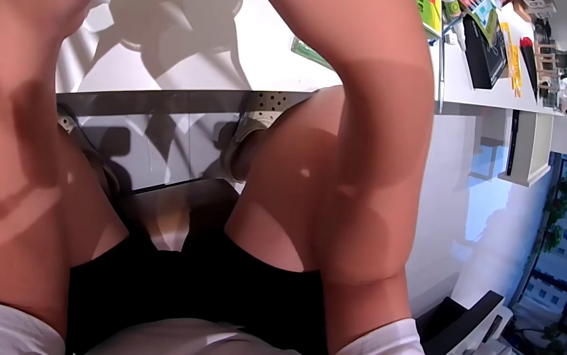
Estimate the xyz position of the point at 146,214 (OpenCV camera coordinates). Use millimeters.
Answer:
(-220, 66, 439)

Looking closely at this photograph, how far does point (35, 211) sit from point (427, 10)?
14.51 inches

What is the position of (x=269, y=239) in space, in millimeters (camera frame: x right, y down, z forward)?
(-12, 61, 281)

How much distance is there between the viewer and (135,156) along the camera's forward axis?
0.573m

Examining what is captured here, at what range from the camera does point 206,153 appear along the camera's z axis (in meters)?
0.643

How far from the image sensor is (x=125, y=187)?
0.566 meters

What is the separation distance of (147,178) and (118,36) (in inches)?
17.33

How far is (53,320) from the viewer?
152 millimetres

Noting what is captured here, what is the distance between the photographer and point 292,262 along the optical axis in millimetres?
278

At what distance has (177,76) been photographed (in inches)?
9.40

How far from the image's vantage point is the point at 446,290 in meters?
1.467

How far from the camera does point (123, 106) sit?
85.8 cm

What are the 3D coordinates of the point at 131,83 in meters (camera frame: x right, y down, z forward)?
(-0.133, -0.081, 0.223)

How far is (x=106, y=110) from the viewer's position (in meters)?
0.820
